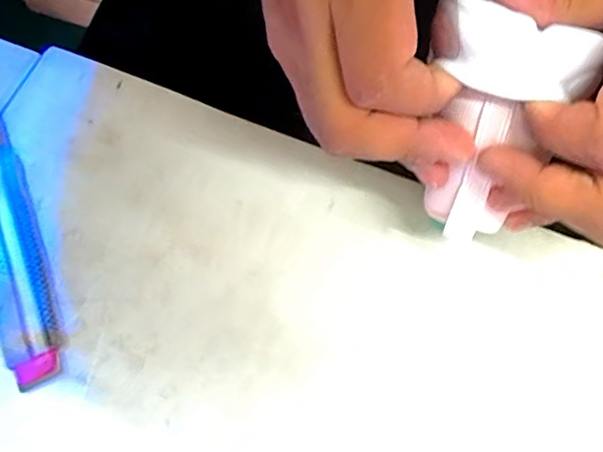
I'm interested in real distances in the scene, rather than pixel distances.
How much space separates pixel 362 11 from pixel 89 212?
0.19 metres

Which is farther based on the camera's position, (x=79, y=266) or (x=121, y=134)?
(x=121, y=134)

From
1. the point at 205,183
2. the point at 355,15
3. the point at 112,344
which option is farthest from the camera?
the point at 205,183

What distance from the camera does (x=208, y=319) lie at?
0.28 m

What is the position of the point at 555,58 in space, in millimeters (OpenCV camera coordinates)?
(94, -62, 197)

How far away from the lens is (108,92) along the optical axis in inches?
13.16

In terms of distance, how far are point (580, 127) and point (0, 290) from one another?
263mm

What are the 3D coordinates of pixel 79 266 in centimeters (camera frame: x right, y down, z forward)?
(-11.0, 2.0, 29.3)

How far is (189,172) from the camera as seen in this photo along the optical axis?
0.32 meters

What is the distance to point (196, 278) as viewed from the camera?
0.954ft

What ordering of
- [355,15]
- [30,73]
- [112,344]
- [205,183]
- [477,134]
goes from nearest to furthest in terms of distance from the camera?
[355,15]
[477,134]
[112,344]
[205,183]
[30,73]

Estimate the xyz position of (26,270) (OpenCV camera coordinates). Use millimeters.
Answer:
(-130, 21, 281)

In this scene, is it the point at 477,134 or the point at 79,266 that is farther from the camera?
the point at 79,266

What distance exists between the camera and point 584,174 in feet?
0.61

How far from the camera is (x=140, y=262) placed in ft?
0.97

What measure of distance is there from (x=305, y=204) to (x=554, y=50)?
0.484 feet

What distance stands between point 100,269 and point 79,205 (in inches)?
1.55

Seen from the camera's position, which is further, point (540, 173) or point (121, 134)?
point (121, 134)

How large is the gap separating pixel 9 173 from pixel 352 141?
19.3 centimetres

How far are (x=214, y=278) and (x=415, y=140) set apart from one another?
0.438 feet

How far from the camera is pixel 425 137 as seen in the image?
0.688ft

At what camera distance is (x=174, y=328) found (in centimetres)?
28.1

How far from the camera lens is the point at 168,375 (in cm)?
27.3
